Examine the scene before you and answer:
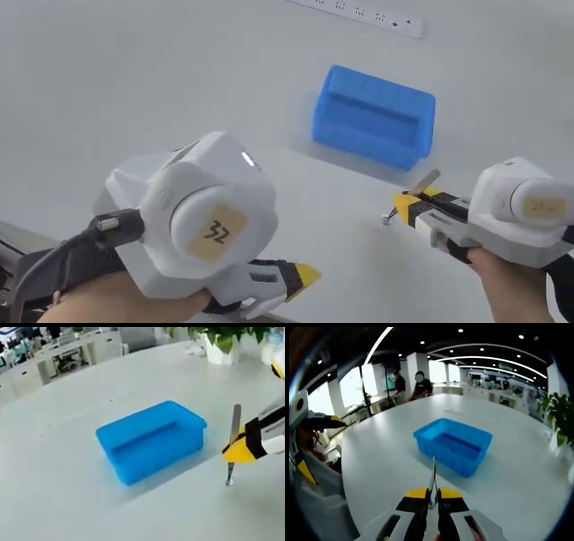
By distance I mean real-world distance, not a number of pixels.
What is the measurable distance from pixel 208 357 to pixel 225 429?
20.45 inches

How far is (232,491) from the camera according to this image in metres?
0.268

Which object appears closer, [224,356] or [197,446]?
[197,446]

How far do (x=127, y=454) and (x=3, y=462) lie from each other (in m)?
0.372

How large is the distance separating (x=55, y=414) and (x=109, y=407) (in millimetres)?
201

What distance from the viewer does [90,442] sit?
0.449m

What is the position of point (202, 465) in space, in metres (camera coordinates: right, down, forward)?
(0.098, 0.051, 0.324)

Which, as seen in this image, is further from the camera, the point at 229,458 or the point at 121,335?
the point at 121,335

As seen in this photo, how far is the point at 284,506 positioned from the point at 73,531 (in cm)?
30.7

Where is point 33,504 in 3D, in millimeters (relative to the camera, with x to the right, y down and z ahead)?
(-207, 124, 327)

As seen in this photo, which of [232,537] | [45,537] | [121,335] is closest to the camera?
[232,537]

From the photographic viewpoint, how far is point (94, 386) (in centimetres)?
76.1

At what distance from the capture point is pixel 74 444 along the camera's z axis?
0.454 meters

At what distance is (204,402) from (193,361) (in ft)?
1.274

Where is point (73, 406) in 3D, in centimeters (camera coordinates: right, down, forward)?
(-22.7, -9.0, 64.3)

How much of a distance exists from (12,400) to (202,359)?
2.324 m

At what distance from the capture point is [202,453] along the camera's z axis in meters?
0.347

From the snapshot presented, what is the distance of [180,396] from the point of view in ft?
1.790

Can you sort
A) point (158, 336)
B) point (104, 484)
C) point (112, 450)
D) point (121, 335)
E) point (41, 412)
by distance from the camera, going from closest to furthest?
point (104, 484)
point (112, 450)
point (41, 412)
point (121, 335)
point (158, 336)

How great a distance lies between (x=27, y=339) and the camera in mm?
4098

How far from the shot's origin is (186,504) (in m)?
0.270

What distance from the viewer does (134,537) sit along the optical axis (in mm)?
245

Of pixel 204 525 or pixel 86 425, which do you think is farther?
pixel 86 425
